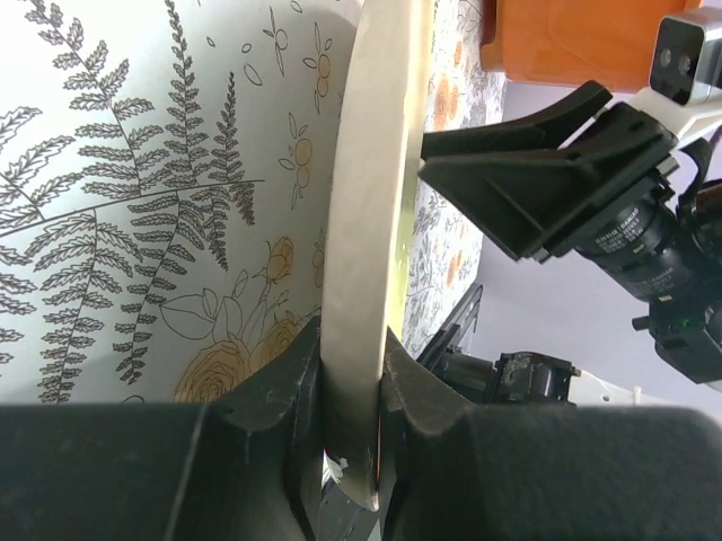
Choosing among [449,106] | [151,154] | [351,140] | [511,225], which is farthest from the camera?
[449,106]

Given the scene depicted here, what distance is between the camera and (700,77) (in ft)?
0.753

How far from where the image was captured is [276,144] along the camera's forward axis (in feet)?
0.525

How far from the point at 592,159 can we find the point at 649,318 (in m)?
0.160

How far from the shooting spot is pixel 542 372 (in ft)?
1.602

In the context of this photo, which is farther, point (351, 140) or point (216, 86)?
point (216, 86)

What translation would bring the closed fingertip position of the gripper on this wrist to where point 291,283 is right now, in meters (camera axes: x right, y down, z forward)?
(-0.024, -0.014, 0.039)

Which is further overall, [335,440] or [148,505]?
[335,440]

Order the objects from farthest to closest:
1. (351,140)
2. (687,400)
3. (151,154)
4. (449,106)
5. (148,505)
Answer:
1. (687,400)
2. (449,106)
3. (151,154)
4. (351,140)
5. (148,505)

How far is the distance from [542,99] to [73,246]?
723mm

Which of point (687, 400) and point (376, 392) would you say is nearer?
point (376, 392)

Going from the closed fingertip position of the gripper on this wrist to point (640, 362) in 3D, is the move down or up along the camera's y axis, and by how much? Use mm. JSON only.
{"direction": "down", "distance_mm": 127}

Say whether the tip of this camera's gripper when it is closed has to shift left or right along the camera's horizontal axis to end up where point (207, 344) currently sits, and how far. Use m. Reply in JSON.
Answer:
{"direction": "left", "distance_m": 0.047}

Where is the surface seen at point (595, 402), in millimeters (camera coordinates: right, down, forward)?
(256, 135, 462)

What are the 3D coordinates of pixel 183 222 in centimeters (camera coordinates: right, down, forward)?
(-4.8, -1.5, 12.6)

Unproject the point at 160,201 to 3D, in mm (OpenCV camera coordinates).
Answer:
(-51, -20, 118)

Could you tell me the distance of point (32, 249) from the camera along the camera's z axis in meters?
0.090

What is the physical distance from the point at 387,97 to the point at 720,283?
30.4cm

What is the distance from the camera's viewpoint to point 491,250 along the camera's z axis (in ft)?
2.509

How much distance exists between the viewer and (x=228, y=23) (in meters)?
0.127

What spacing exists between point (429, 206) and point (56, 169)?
311mm

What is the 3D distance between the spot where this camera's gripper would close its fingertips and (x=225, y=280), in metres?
0.044

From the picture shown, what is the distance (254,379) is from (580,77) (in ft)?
1.477

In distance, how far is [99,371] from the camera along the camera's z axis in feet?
0.361

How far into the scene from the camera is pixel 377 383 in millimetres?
97

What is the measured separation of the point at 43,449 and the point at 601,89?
0.315 metres

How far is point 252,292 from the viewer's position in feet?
0.537
